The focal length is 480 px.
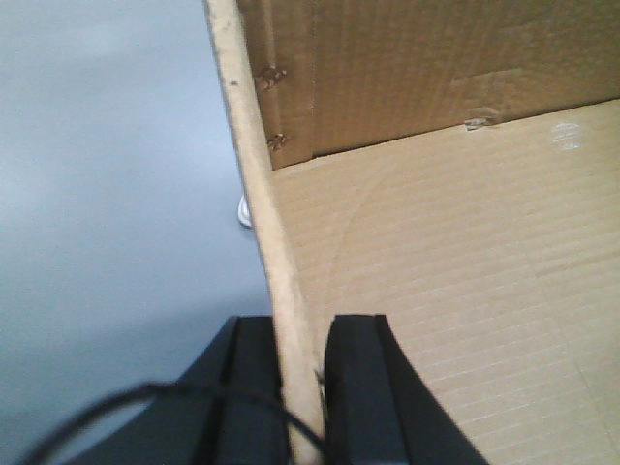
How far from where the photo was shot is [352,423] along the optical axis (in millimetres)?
73

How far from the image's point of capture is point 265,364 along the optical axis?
0.091m

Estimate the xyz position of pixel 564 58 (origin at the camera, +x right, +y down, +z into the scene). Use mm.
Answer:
(162, -93, 295)

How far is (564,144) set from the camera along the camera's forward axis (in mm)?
337

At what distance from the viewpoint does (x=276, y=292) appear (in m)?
0.100

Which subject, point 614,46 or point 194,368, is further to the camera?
point 614,46

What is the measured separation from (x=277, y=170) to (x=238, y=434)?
25.6cm

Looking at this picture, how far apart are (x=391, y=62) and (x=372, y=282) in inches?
5.00

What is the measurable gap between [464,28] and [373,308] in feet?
0.530

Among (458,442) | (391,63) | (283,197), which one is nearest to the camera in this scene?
(458,442)

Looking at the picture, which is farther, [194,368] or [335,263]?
[335,263]

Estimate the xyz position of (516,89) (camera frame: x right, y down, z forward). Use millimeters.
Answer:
(141, -79, 312)

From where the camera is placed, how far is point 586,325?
28.3 cm

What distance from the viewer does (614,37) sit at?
11.13 inches

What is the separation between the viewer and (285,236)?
107 millimetres

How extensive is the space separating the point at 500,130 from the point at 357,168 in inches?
4.16

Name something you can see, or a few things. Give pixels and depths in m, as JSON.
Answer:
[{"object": "carton", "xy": [437, 271], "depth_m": 0.293}]

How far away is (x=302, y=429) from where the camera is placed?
0.081m
